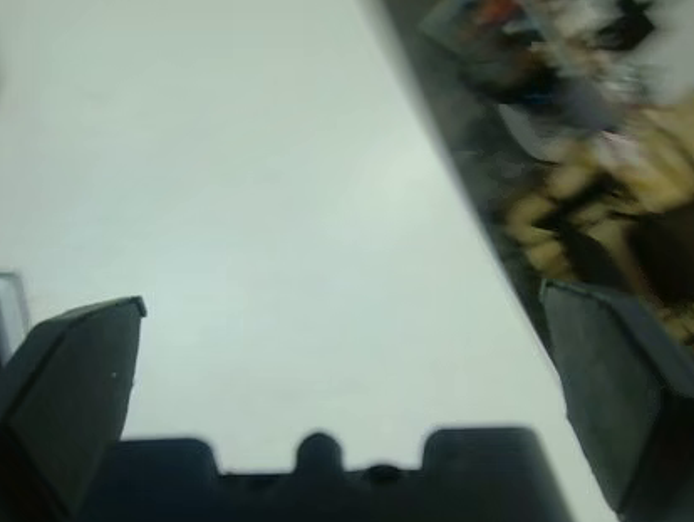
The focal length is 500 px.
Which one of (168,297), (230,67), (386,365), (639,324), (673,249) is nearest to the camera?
(639,324)

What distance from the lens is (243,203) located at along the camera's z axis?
1.357ft

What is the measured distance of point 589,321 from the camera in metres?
0.096

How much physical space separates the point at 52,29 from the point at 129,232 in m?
0.190

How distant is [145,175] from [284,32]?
419 mm

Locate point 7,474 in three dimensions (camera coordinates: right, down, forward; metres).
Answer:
(-0.052, 0.032, 0.071)

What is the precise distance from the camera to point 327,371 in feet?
1.161

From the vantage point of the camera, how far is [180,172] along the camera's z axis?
0.385 meters

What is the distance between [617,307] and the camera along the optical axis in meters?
0.090

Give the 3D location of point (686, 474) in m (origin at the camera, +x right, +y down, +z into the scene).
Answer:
(0.052, 0.032, 0.074)

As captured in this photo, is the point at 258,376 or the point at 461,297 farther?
the point at 461,297

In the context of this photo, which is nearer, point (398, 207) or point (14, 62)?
point (14, 62)

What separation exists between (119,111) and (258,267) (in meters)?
0.154

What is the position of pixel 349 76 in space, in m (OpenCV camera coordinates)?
(0.003, -0.269, 0.772)

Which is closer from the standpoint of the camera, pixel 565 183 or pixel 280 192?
pixel 280 192

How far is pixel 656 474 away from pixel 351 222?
0.445m

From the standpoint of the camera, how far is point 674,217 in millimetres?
2401

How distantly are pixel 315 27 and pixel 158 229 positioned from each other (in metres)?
0.578

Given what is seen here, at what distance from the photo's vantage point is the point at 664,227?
93.35 inches

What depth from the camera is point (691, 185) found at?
2.555 metres

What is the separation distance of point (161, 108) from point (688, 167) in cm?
287.6

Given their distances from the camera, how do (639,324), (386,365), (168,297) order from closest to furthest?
(639,324) < (168,297) < (386,365)

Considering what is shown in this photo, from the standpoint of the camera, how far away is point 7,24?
0.358 m
